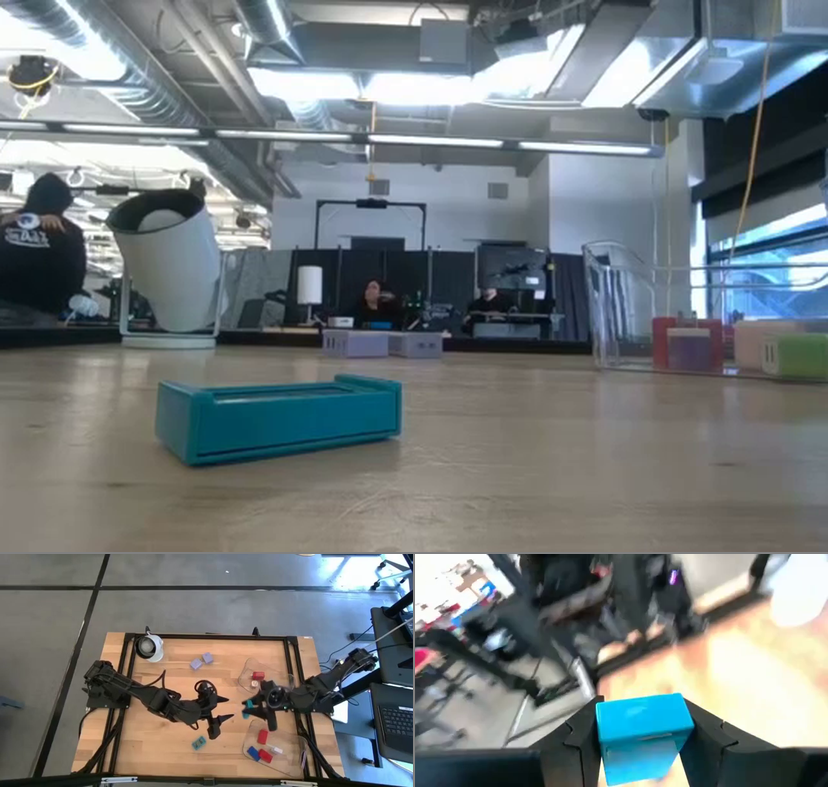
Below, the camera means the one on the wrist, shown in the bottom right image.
Query: which one closer to camera, the teal block at pixel (644, 728) or point (486, 672)?
Result: The teal block at pixel (644, 728).
Query: What distance separates point (636, 699) from the camera?
Result: Approximately 0.081 meters.
Query: Depth reading at point (726, 700)?
Result: Approximately 0.456 meters.
Query: Where along the depth axis is point (553, 716), counting from the camera?
Result: Approximately 2.245 meters.
Query: Now find how far point (553, 716) is from the teal block at pixel (644, 728).
Result: Approximately 2.342 meters.
Query: Quick one: depth of point (562, 624)?
Result: Approximately 0.206 meters.
Query: Looking at this photo, what's the depth of point (623, 684)?
Result: Approximately 0.678 meters.
Query: How far is it from point (472, 747) over to point (726, 700)?
Result: Approximately 3.145 meters.
